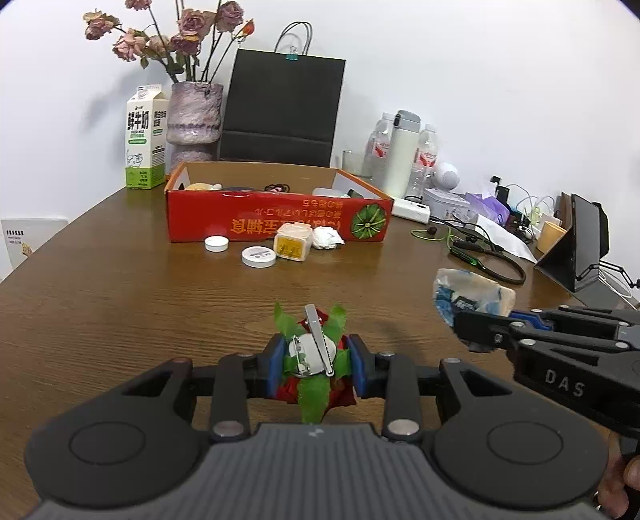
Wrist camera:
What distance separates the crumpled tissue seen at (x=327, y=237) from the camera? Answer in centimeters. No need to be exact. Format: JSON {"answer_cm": 40}
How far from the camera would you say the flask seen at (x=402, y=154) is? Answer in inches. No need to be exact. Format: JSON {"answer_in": 25}
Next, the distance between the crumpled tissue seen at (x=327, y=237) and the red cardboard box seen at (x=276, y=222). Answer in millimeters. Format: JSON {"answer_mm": 71}
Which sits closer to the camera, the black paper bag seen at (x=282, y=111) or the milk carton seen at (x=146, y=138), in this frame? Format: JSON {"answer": "milk carton"}
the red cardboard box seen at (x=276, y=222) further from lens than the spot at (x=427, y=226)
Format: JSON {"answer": false}
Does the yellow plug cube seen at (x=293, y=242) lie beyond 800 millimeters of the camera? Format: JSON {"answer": false}
